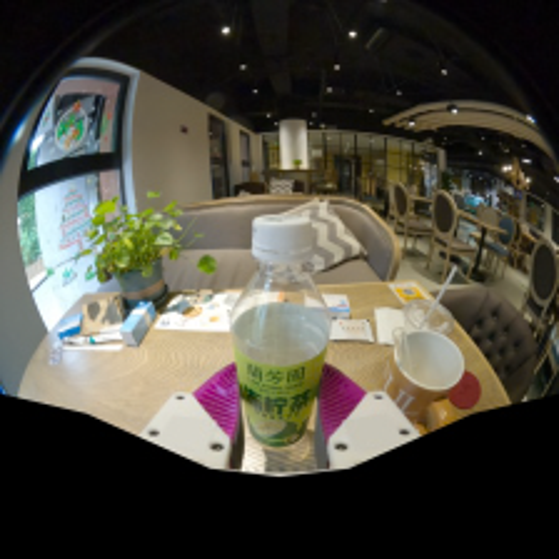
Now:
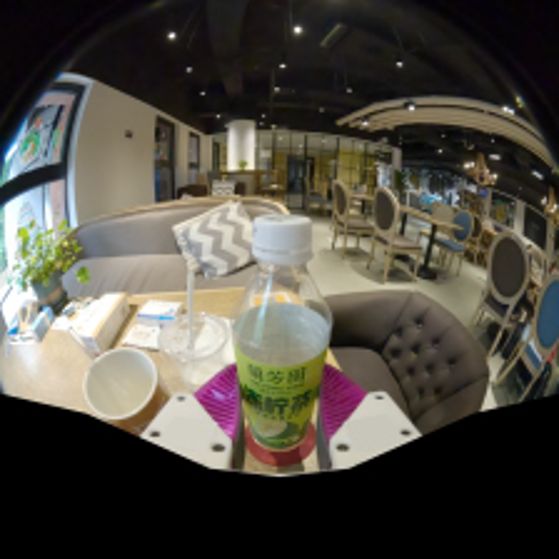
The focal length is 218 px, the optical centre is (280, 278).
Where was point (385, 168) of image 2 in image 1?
[430, 168]
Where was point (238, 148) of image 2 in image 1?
[291, 147]
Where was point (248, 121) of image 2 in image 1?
[299, 120]
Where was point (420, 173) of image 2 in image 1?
[462, 173]
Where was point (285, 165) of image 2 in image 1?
[333, 164]
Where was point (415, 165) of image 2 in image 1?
[457, 166]
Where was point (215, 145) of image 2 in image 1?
[265, 144]
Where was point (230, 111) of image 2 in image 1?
[279, 109]
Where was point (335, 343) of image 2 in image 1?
hidden
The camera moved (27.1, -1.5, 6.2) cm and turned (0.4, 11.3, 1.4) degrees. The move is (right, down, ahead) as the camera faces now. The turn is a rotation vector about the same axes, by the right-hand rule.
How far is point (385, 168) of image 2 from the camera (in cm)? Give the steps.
Match in image 1: (430, 168)
Lens distortion: too large to triangulate
Depth ~ 540.7 cm
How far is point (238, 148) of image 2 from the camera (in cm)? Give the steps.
Match in image 1: (291, 147)
Lens distortion: too large to triangulate
Depth ~ 427.8 cm
